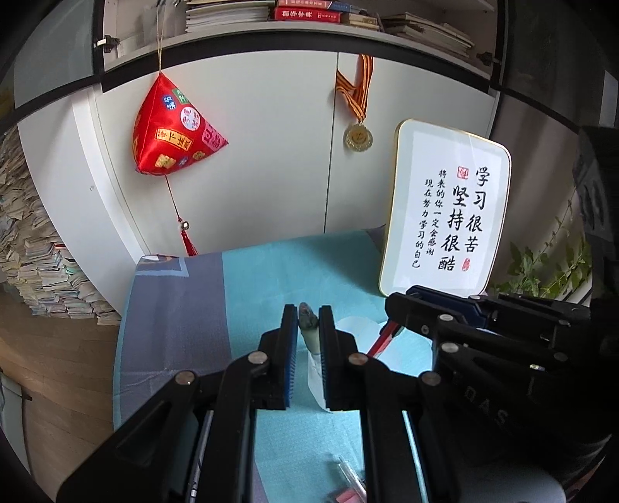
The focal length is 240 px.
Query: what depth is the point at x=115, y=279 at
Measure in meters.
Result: Roughly 0.53 m.
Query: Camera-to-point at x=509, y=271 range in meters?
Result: That's 0.44 m.
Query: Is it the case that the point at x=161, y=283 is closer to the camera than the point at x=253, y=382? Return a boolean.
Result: False
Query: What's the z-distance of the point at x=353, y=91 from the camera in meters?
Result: Its depth is about 0.41 m.
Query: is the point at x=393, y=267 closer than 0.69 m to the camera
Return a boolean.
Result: True
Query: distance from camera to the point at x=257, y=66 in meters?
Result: 0.34 m, roughly.
